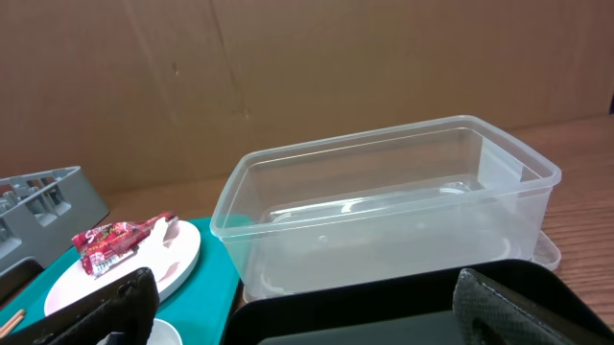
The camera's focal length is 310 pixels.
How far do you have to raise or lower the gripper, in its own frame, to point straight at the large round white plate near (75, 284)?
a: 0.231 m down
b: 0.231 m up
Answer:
a: 0.231 m down
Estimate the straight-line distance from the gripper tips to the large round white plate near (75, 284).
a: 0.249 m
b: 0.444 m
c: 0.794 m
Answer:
b: 0.444 m
